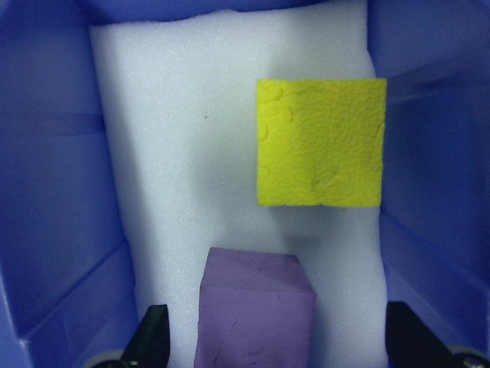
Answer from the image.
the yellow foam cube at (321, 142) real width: 2.3 inches
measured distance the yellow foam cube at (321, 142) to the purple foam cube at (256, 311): 3.7 inches
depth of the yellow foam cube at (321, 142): 6.6 inches
